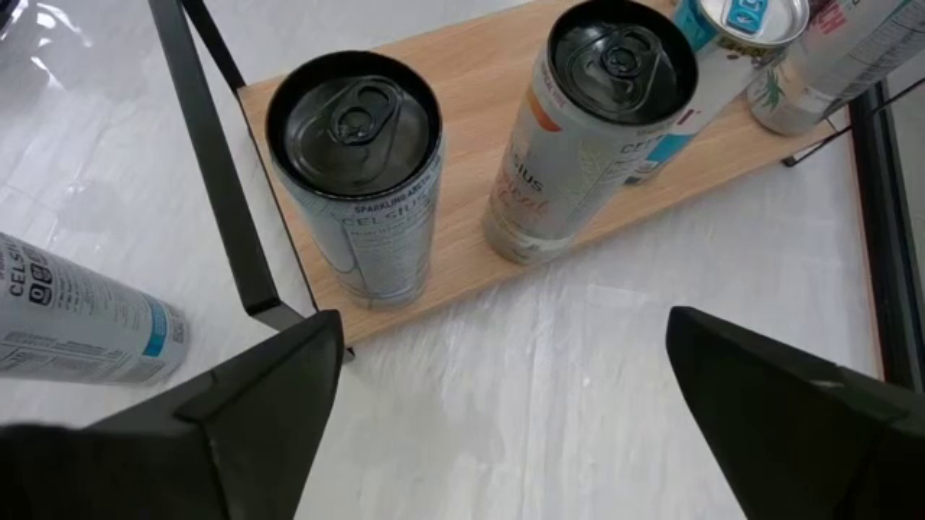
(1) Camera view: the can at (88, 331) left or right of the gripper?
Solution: left
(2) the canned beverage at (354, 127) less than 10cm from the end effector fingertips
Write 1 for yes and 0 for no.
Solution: 1
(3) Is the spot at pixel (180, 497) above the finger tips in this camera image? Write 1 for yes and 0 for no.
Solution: 0
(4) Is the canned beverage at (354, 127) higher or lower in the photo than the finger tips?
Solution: higher
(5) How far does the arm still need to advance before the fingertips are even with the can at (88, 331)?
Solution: 0.093m
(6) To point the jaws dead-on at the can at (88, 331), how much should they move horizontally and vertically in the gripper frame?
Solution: 0.183m to the left / 0.050m down
